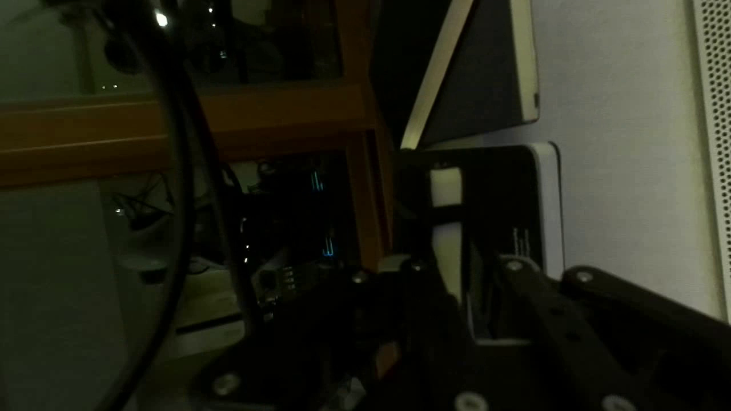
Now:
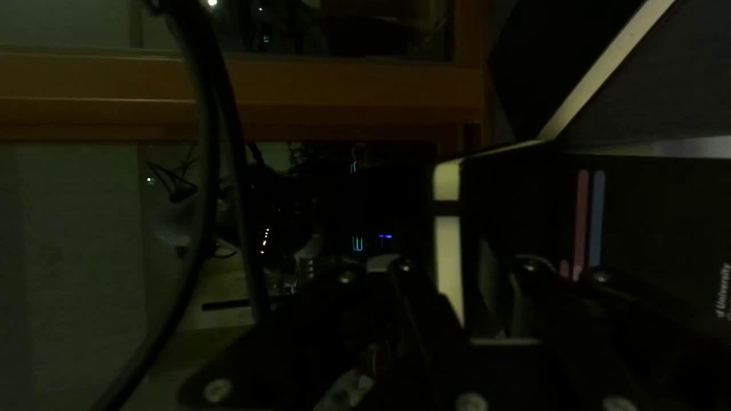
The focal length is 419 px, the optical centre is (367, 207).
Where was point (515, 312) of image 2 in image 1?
on the gripper
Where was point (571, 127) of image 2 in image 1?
[427, 126]
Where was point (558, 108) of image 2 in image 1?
[412, 112]
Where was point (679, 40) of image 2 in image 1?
[476, 52]
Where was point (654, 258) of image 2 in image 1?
[487, 230]
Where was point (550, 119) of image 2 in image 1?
[408, 122]
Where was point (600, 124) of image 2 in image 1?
[446, 122]
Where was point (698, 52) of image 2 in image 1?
[486, 61]
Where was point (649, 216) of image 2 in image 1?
[480, 196]
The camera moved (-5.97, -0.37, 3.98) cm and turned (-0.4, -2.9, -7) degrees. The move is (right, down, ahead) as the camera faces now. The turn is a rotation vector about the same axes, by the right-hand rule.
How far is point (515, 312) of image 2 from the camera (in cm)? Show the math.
Same point in image 1: it moves with the camera, so can't triangulate
Estimated depth ≈ 12.7 cm
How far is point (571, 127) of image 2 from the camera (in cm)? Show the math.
Same point in image 1: (427, 126)
Lens distortion: small
With the camera's turn undone = (427, 126) rotated by (0.4, 2.9, 7) degrees = (459, 132)
Disparity in x = 459 − 571 = -112 px
Pixels from centre = 459 − 367 = 92 px
Depth = (focal length × move right − pixels from centre × move ahead) / disparity = (419 × (-5.97) − 92 × 3.98) / (-112) = (-2501.43 − 366.16) / (-112) = -2867.59 / (-112) = 25.6 cm
